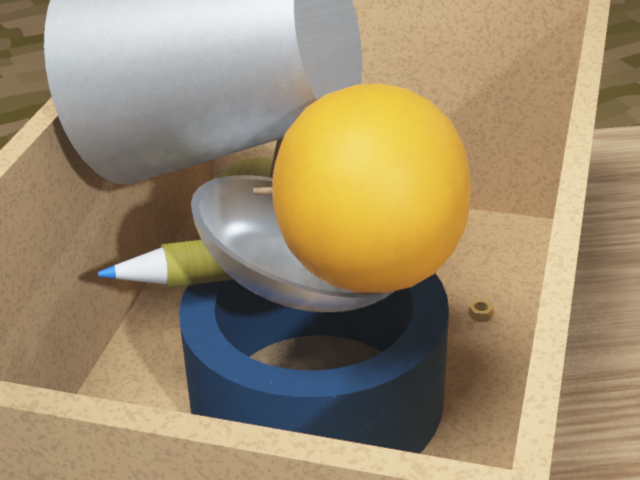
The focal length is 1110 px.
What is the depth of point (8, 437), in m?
0.292
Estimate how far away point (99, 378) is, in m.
0.466
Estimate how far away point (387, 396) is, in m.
0.394
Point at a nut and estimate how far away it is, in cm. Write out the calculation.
Pixel: (481, 310)
Edge pixels: (468, 310), (493, 310)
Apparent size = 493 - 468 = 25 px
True size: about 1.1 cm
Distance = focal length * true size / apparent size = 1110 * 1.1 / 25 = 48.8 cm
